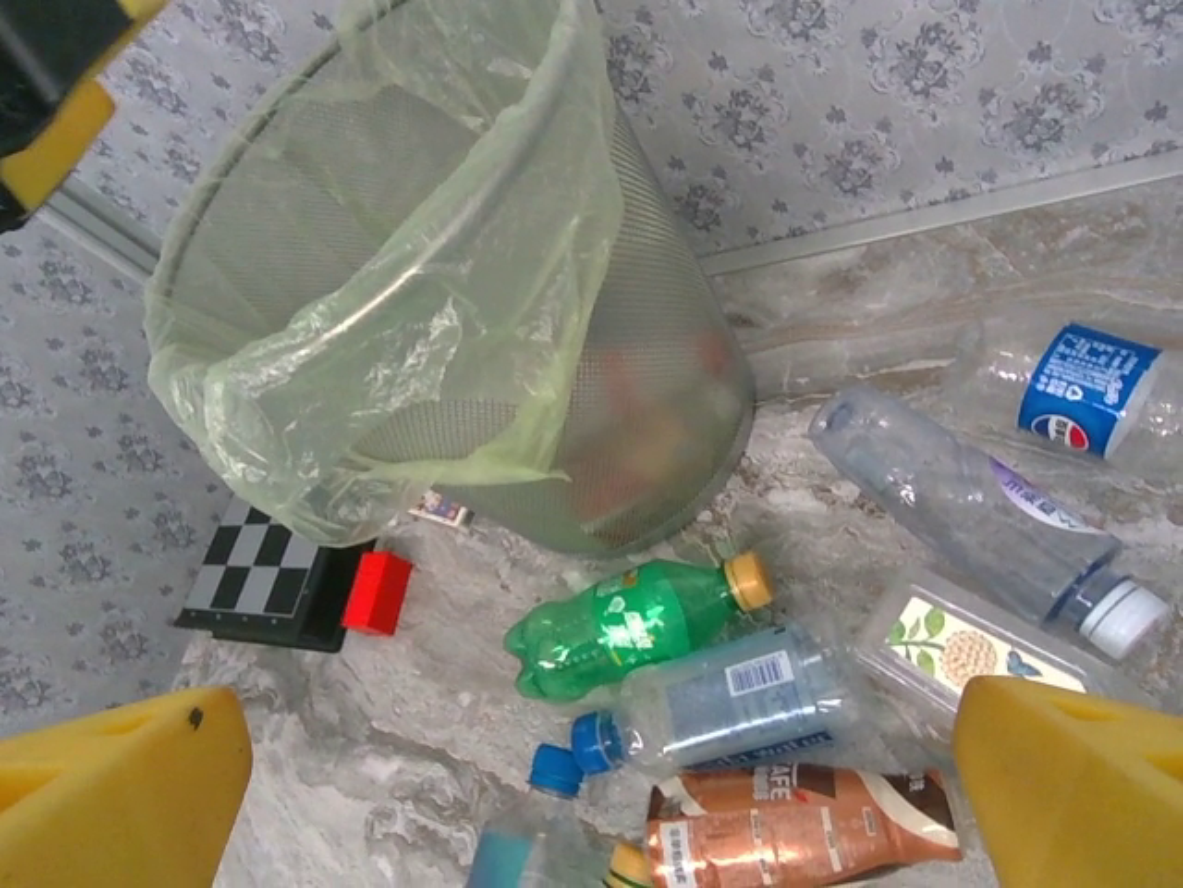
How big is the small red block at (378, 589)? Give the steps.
Physical span ≈ 6.1 cm
Edge pixels: (366, 632), (389, 554)
Apparent span = sqrt((389 - 366)^2 + (632 - 554)^2) = 81 px
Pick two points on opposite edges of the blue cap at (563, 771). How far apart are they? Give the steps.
Physical span ≈ 2.8 cm
Edge pixels: (534, 763), (581, 777)
Apparent span = sqrt((581 - 534)^2 + (777 - 763)^2) = 49 px
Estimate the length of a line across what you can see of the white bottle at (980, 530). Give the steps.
Physical span ≈ 5.4 cm
Edge pixels: (955, 569), (1017, 474)
Apparent span = sqrt((1017 - 955)^2 + (569 - 474)^2) = 113 px
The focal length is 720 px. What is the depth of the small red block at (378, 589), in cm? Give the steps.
Depth = focal length * physical span / apparent span = 720 * 6.1 / 81 = 54.2 cm
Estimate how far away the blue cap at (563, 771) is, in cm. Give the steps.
Depth = focal length * physical span / apparent span = 720 * 2.8 / 49 = 41.1 cm
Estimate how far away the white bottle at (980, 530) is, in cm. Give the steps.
Depth = focal length * physical span / apparent span = 720 * 5.4 / 113 = 34.4 cm
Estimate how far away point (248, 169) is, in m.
0.421
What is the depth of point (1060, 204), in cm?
45.5
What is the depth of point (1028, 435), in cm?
38.6
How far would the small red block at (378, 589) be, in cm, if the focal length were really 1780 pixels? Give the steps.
Depth = focal length * physical span / apparent span = 1780 * 6.1 / 81 = 134.0 cm
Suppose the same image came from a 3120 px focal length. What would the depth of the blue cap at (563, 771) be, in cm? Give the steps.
Depth = focal length * physical span / apparent span = 3120 * 2.8 / 49 = 178.3 cm
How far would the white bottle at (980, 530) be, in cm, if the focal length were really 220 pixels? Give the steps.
Depth = focal length * physical span / apparent span = 220 * 5.4 / 113 = 10.5 cm
